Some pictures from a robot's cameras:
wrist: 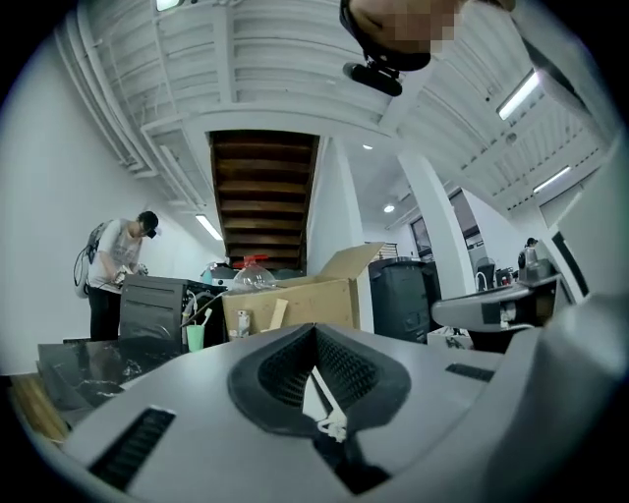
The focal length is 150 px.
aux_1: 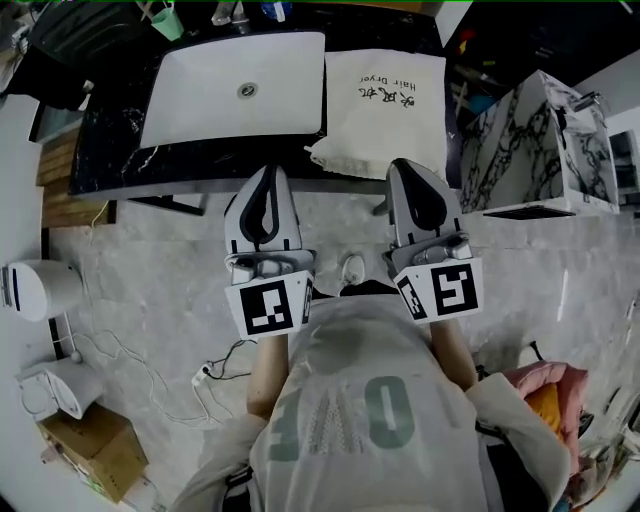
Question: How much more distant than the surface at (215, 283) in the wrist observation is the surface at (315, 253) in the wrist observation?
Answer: ~76 centimetres

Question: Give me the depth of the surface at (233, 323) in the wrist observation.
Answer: ~52 centimetres

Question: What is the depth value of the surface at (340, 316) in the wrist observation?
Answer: ~59 centimetres

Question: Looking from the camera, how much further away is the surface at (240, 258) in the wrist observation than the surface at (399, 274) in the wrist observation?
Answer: ~141 centimetres

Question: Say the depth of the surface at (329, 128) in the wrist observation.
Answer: ~126 centimetres

